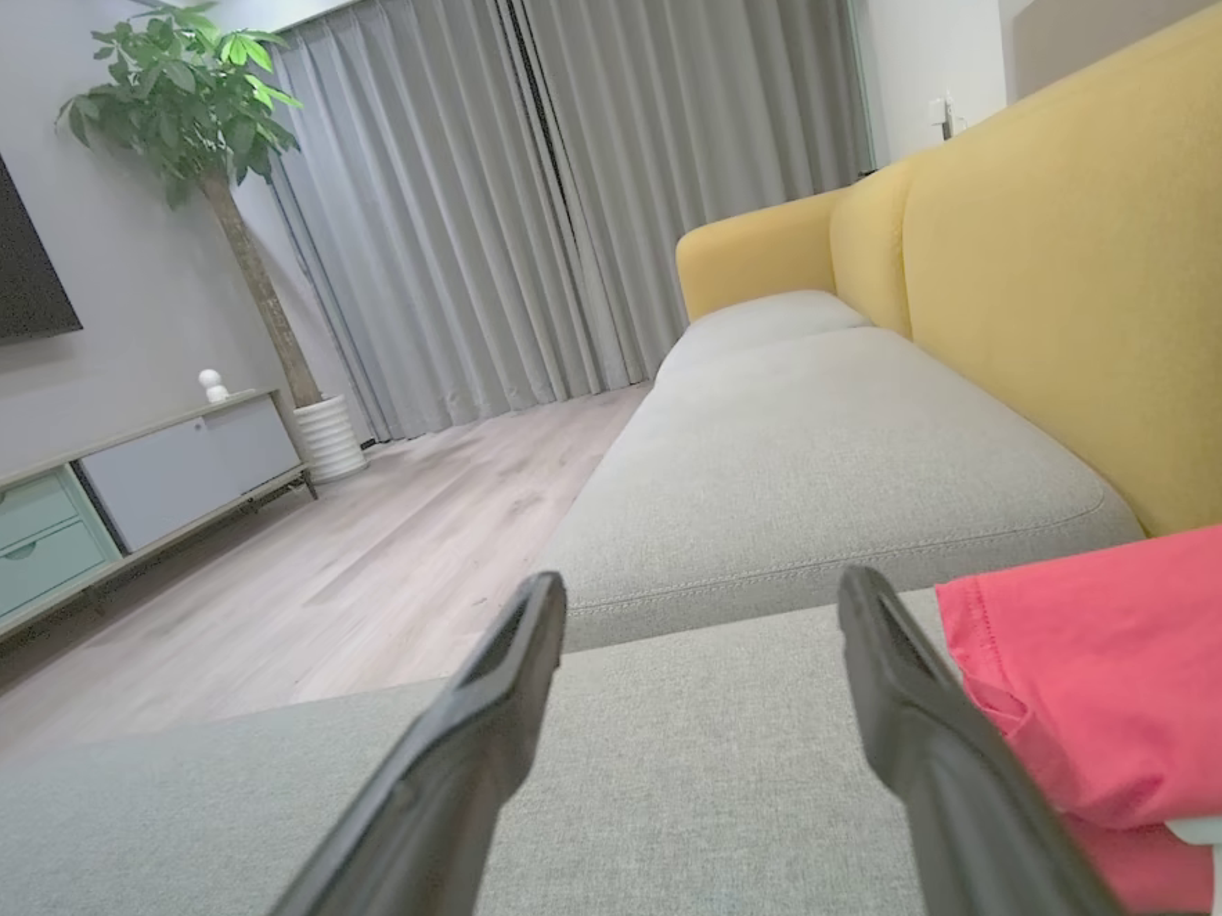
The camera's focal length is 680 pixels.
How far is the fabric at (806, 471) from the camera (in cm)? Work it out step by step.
Real size ≈ 49.4 cm
Endpoints: (566, 516), (1034, 429)
Apparent size = sqrt((1034 - 566)^2 + (516 - 429)^2) = 476 px
Depth = focal length * real size / apparent size = 680 * 49.4 / 476 = 70.6 cm
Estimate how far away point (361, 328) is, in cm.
368.0
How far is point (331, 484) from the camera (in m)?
3.11
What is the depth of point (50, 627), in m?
2.08
